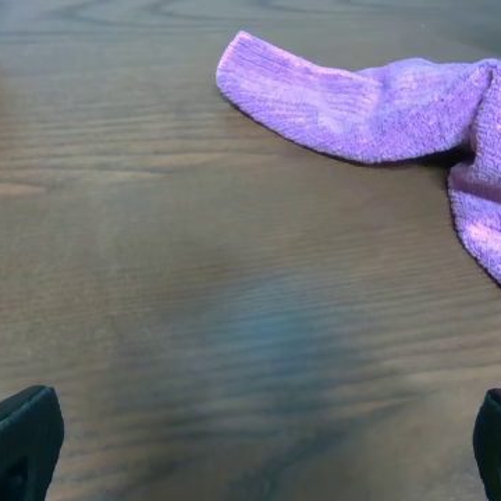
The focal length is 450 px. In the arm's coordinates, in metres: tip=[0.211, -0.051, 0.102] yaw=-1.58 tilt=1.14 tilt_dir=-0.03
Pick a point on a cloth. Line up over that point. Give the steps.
Cloth: pixel (411, 109)
Spot straight below the gripper: below the picture
Gap right in the picture ≈ 0.102 m
Gap up in the picture ≈ 0.234 m
Picture right, in the arm's axes = (cos(yaw), sin(yaw)) = (cos(-1.58), sin(-1.58)) = (-0.009, -1.000)
Picture up, in the arm's axes = (-sin(yaw), cos(yaw)) = (1.000, -0.009)
Move = gap right · picture right + gap up · picture up = 0.102 · (-0.009, -1.000) + 0.234 · (1.000, -0.009) = (0.233, -0.104) m
New position = tip + move = (0.211, -0.051) + (0.233, -0.104) = (0.444, -0.155) m
Length of the move = √(0.233² + (-0.104)²) = 0.255 m
Already lined up (within 0.02 m)? 0.255 ≥ 0.02, so no
